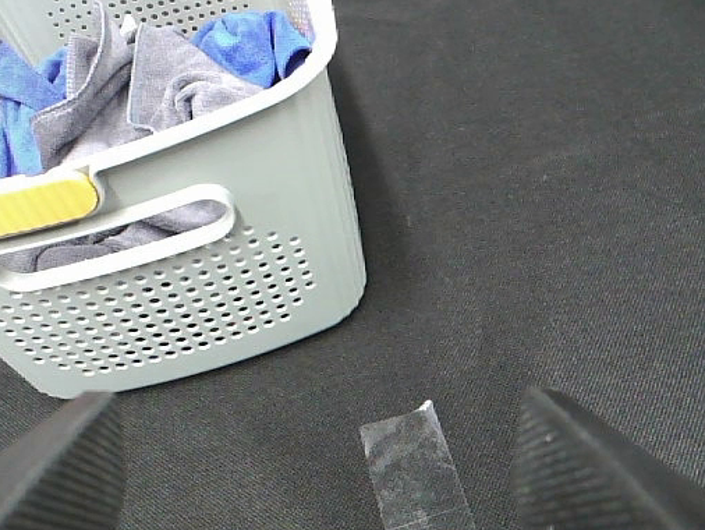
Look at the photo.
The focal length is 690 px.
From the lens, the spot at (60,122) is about 16.2 in away.
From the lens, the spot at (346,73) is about 24.0 in away.
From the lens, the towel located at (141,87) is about 17.9 in away.
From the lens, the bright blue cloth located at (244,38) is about 20.0 in away.
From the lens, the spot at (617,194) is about 18.5 in away.
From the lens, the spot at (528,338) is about 16.3 in away.
